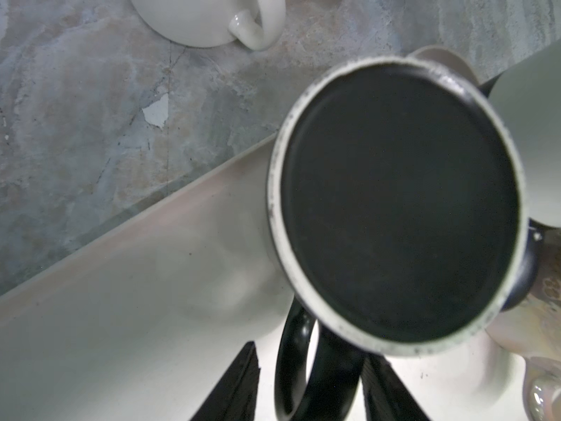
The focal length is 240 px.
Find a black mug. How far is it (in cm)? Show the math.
Position in the image: (398, 218)
Edges: (396, 57), (408, 355)
Size in pixels = sqrt((408 - 396)^2 + (355 - 57)^2) = 298 px
Actual size: about 7.7 cm
Depth = focal length * actual size / size in pixels = 240 * 7.7 / 298 = 6.2 cm
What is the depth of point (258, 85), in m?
0.164
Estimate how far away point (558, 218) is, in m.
0.096
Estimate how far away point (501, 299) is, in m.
0.067
